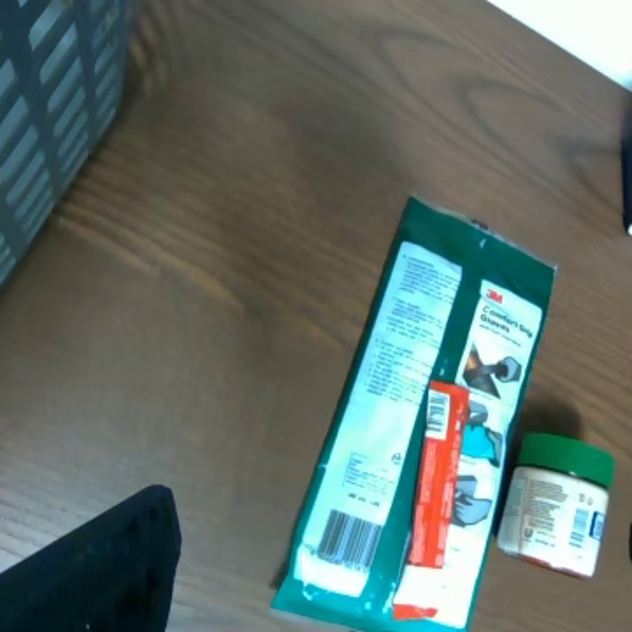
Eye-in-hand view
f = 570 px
how far do the fingers have to go forward to get to the green pack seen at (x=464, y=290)
(A) 328 mm (B) 160 mm
=> A
Should the TCP slide left or right to align with the green pack?
(A) left (B) right
=> B
